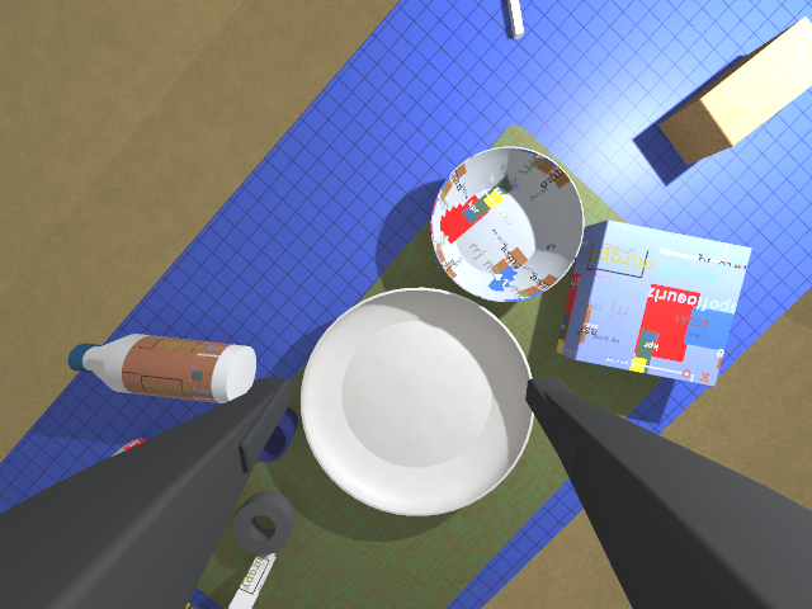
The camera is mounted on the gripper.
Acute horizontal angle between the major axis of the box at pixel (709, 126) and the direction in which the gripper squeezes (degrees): 38
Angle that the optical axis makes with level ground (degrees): 86
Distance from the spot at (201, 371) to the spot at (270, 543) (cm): 22
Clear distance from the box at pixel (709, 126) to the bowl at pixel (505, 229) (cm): 13
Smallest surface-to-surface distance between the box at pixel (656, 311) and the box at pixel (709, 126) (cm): 9
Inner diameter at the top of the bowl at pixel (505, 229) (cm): 15
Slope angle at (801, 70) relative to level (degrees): 0
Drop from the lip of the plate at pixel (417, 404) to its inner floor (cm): 3
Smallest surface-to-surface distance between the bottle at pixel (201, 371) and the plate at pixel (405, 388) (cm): 7
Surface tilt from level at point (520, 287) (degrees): 52
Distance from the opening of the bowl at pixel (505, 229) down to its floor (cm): 4
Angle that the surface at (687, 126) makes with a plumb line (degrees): 0
